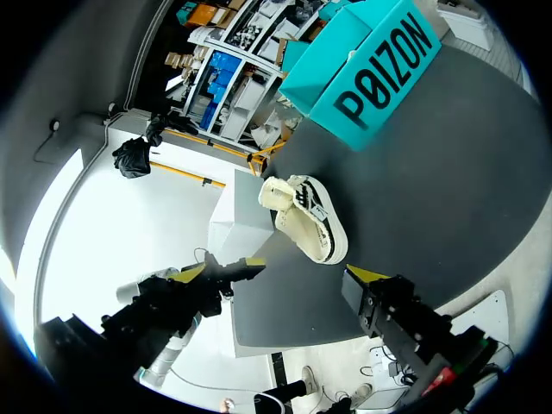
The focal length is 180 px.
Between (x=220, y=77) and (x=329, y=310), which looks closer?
(x=329, y=310)

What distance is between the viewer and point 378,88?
25.4 centimetres

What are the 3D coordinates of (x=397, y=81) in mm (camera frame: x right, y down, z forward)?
(238, -247, 239)

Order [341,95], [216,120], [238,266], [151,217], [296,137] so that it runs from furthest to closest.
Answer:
[216,120]
[151,217]
[296,137]
[238,266]
[341,95]

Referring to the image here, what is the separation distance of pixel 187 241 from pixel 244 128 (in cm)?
165.4

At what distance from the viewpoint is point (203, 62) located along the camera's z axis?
148.8 centimetres

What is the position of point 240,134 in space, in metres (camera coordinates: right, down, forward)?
(-0.536, -1.010, 2.401)

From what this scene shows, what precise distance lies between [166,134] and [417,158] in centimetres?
254.6

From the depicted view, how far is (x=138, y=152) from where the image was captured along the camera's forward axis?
1.162 metres

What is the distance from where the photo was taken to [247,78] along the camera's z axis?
1820 millimetres

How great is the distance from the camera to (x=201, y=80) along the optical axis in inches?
69.38

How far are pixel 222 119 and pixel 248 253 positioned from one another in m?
2.077

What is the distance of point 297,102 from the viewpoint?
1.433 feet

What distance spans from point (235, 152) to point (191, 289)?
246.7 centimetres

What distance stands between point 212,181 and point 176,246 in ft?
2.420

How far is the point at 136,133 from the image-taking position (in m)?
1.683

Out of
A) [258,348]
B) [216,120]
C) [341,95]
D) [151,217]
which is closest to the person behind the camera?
[341,95]

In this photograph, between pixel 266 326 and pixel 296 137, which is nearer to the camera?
pixel 266 326

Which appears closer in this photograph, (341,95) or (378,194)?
(341,95)

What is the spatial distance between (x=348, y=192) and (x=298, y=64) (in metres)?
0.411

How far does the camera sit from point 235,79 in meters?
1.762

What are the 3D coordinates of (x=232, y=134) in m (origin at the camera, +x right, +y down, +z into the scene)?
(-0.644, -0.995, 2.378)

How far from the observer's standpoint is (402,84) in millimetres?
241
